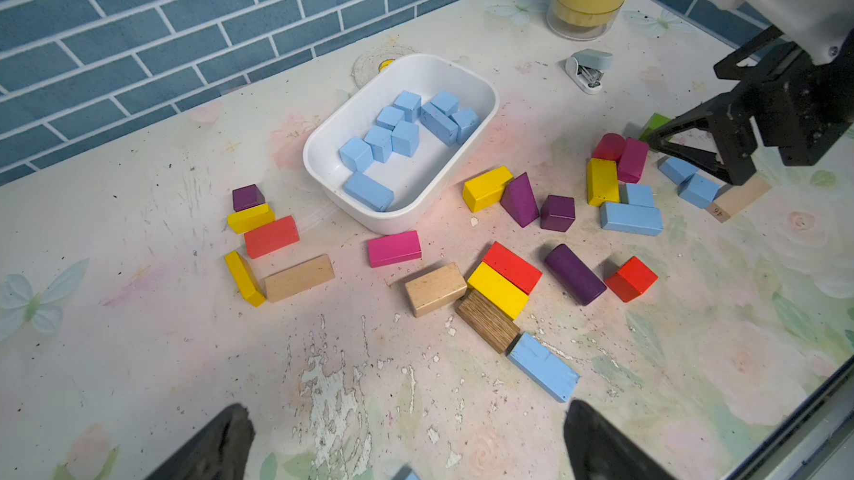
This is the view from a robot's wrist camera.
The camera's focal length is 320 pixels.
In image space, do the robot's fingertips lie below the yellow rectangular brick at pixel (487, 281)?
Yes.

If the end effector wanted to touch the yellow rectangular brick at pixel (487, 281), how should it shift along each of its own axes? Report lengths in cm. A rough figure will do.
Right by 9 cm, then down by 12 cm, then forward by 22 cm.

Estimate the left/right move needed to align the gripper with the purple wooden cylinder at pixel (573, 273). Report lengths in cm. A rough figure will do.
Right by 17 cm.

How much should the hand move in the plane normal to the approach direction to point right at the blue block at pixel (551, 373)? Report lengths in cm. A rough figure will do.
Right by 14 cm, then down by 17 cm.

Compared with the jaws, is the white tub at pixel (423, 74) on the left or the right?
Right.

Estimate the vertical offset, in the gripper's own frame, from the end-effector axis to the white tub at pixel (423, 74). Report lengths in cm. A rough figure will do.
Up by 6 cm.

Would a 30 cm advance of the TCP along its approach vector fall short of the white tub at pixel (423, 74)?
Yes.

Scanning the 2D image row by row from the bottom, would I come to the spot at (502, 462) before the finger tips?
Yes.

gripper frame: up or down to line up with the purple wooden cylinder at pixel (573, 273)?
Down.

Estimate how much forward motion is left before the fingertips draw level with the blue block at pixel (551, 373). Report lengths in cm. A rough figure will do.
About 15 cm.

